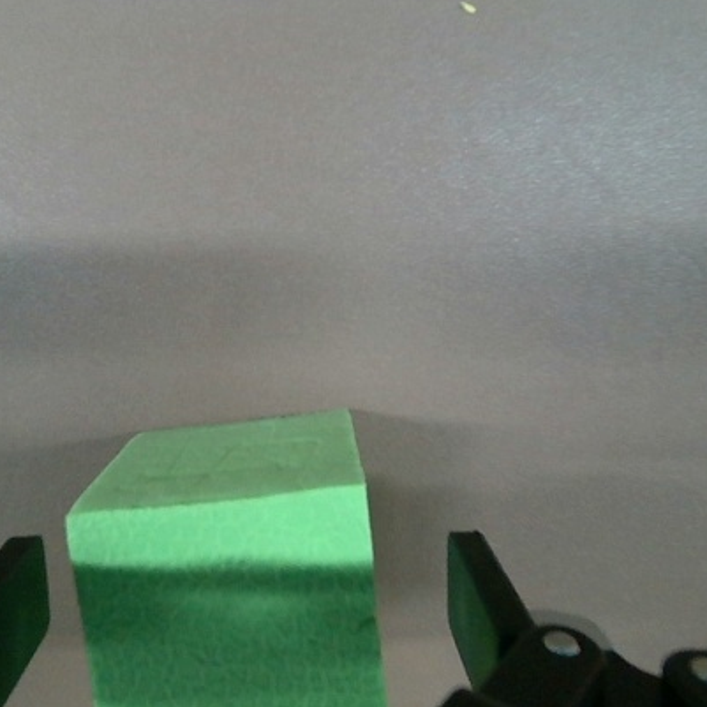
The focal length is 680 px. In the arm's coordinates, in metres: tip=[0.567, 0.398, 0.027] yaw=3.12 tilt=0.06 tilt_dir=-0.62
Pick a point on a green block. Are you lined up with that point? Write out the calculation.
Green block: at (228, 575)
Going straight down, the gripper lands at: (248, 542)
Error right in the picture ≈ 0.000 m
Error up in the picture ≈ 0.009 m, ignoring height (the point only appears below the landing spot because of the viewpoint)
Picture right, in the arm's axes = (cos(yaw), sin(yaw)) = (cos(3.12), sin(3.12)) = (-1.000, 0.022)
Picture up, in the arm's axes = (-sin(yaw), cos(yaw)) = (-0.022, -1.000)
Move = error right * picture right + error up * picture up = 0.000 * (-1.000, 0.022) + 0.009 * (-0.022, -1.000) = (0.000, -0.009) m
Goal = tip + move = (0.567, 0.398) + (0.000, -0.009) = (0.567, 0.389) m
Distance to move = sqrt(0.000^2 + (-0.009)^2) = 0.009 m
Lined up (within 0.02 m)? 0.009 < 0.02, so yes
